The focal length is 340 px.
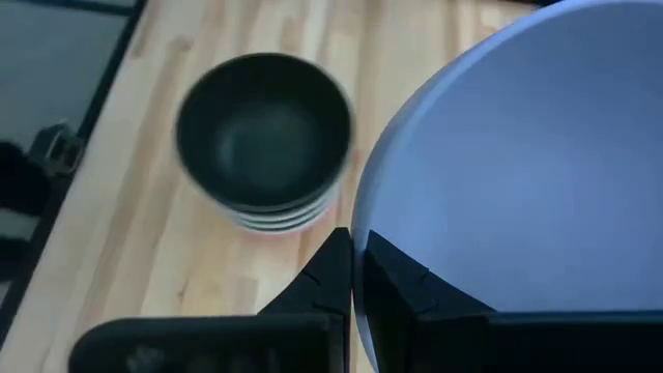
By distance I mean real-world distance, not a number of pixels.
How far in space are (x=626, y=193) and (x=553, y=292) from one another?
0.048 metres

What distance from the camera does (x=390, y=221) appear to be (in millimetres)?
109

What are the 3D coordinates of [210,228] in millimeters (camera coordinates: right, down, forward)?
(-158, 57, 443)

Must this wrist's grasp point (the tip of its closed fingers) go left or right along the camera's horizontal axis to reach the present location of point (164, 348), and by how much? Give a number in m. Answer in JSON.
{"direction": "left", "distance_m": 0.028}

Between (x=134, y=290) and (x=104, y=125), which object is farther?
(x=104, y=125)

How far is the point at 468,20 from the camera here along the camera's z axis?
60.4 centimetres

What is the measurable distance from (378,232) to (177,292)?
0.384 m

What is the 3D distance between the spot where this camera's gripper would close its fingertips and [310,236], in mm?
345

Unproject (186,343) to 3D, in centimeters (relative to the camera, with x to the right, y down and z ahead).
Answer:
(-1.5, 1.6, 3.4)

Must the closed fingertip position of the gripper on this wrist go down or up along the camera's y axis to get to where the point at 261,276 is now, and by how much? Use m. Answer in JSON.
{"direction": "down", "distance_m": 0.096}

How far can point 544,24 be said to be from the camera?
9.2 cm

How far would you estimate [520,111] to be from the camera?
0.113m

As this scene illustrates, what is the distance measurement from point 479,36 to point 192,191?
54.3 cm

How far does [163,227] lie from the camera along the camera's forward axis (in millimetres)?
438

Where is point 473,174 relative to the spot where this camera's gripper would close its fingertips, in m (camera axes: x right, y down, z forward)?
(0.040, -0.022, 0.010)

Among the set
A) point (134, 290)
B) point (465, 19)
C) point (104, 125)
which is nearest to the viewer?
point (134, 290)

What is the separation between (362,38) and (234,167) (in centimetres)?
36.6

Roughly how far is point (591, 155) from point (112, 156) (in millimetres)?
530

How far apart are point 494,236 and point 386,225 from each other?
50mm

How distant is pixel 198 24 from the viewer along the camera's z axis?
560mm

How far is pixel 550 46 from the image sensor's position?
0.100 metres

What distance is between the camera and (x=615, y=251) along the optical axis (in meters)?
0.134

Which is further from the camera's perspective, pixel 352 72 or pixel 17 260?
pixel 352 72

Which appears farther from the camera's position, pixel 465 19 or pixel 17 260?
pixel 465 19

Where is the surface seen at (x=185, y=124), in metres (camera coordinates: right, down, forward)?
(-0.128, -0.053, 0.296)

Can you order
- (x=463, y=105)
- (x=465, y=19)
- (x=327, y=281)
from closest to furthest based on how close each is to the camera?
(x=327, y=281)
(x=463, y=105)
(x=465, y=19)

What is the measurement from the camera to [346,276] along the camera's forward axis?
73 millimetres
